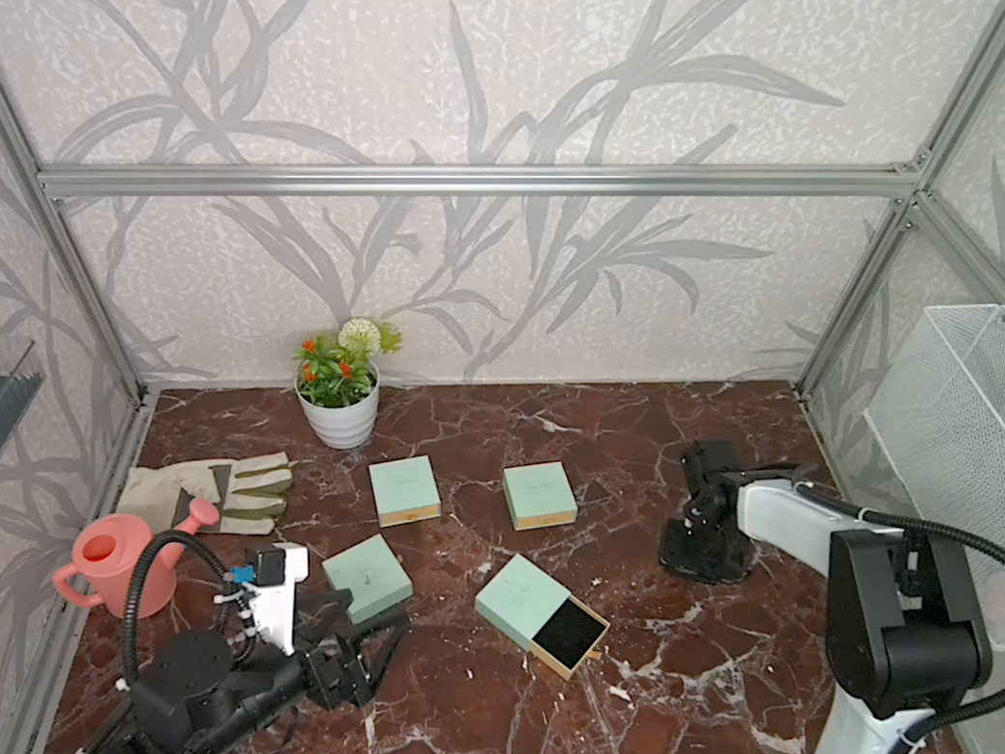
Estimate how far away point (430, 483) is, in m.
1.059
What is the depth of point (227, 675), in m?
0.519
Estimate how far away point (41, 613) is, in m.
1.001
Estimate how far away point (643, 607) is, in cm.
96.8
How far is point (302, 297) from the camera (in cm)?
113.8
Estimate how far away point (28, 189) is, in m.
0.945
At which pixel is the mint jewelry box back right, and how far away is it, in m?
(540, 496), 1.055 m
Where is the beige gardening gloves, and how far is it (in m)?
(248, 493), 1.076 m
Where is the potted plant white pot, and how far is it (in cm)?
(352, 425), 109.5 cm
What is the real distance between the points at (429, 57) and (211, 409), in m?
0.655
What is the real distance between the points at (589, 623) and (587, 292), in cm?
52.7
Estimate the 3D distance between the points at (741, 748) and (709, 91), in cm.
81.5
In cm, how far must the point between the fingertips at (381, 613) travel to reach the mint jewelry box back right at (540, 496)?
43.1
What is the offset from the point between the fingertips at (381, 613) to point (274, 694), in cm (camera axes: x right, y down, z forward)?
-8.2, 4.7, -9.0
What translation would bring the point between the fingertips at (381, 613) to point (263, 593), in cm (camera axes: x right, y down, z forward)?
-9.3, -3.7, -8.6
